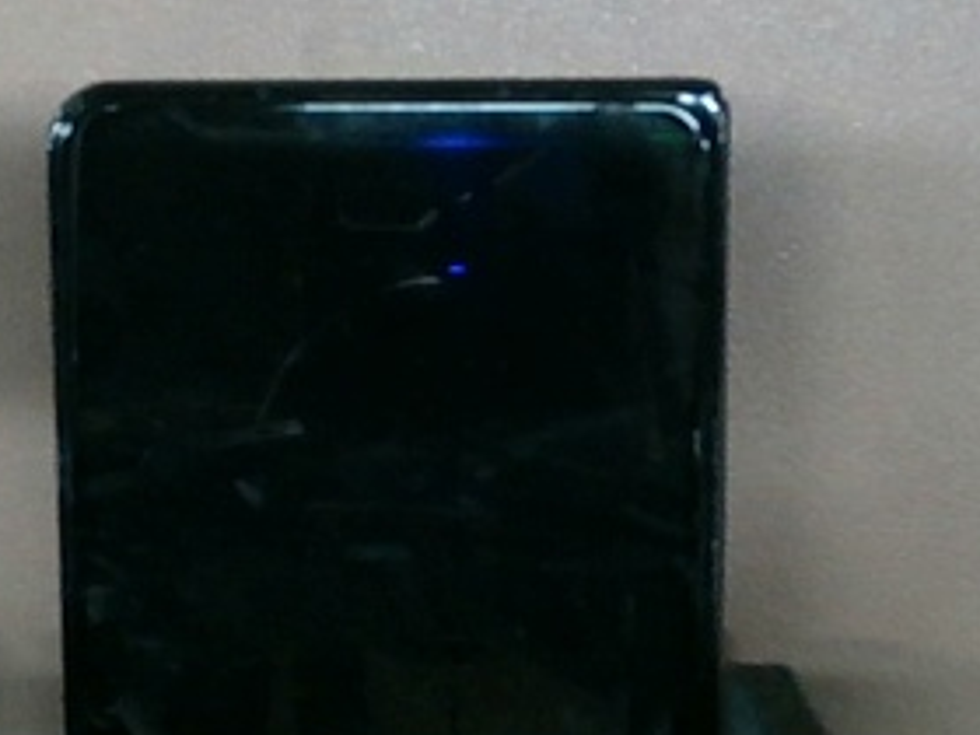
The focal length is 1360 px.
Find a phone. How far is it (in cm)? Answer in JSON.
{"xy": [390, 330], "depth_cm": 14.0}
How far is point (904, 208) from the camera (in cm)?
14.5
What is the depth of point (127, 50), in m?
0.147
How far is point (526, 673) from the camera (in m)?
0.142
